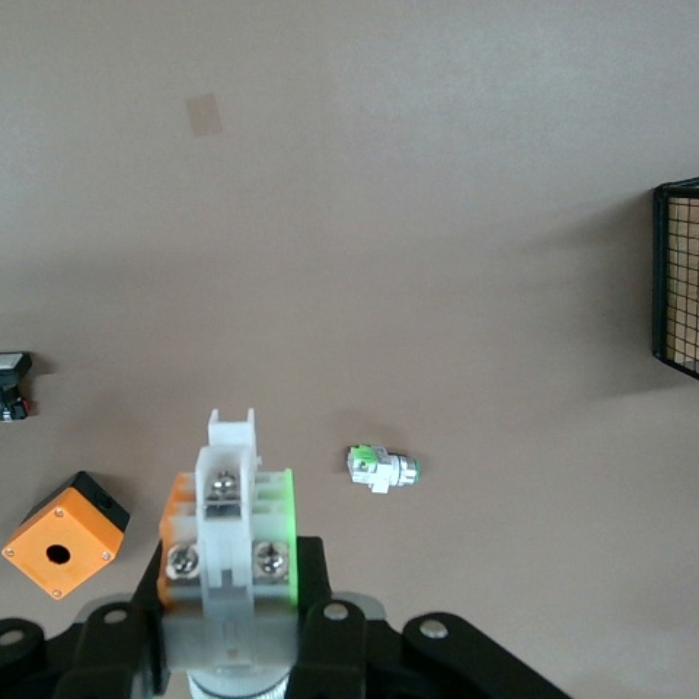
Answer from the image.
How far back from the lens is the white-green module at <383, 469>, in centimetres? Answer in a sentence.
The depth of the white-green module at <383, 469> is 51.4 cm.
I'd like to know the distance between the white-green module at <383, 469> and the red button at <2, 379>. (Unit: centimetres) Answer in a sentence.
The real-world distance between the white-green module at <383, 469> and the red button at <2, 379> is approximately 34.5 cm.
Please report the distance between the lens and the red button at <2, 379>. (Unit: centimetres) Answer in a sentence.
The z-distance from the camera to the red button at <2, 379> is 48.3 cm.
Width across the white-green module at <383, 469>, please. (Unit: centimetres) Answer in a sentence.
To grasp the white-green module at <383, 469>, the gripper must open about 4.3 cm.
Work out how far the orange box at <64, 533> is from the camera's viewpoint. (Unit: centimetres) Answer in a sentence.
Looking through the camera, the orange box at <64, 533> is about 49.7 cm away.
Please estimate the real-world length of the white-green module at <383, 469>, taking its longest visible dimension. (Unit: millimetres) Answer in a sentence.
A ruler laid along the white-green module at <383, 469> would read about 70 mm.
